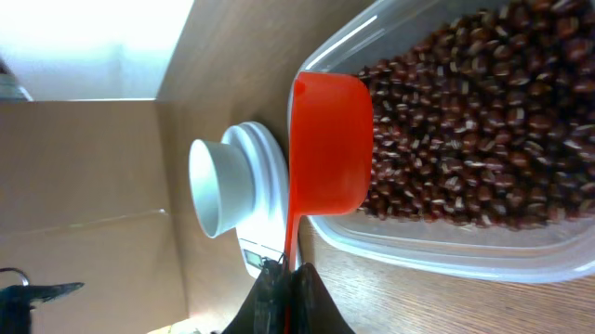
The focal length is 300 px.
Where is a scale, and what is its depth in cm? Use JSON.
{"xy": [261, 230], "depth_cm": 38.3}
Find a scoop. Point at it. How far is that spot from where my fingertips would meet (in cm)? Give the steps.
Where the fingertips would meet: pixel (294, 277), depth ≈ 9.5 cm
Scoop: pixel (331, 139), depth ≈ 9.8 cm
Ahead = object depth − fingertip depth = 9.8 − 9.5 = 0.3 cm
Right of the fingertips ≈ 1.2 cm
Down from the fingertips ≈ -4.4 cm
Straight-line distance = √(ahead² + right² + down²) = √(0.3² + 1.2² + (-4.4)²) = 4.6 cm
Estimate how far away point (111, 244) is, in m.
1.01
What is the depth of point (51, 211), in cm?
94.4
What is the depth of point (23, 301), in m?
0.40
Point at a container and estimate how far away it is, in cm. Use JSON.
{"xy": [544, 255], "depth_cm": 9.3}
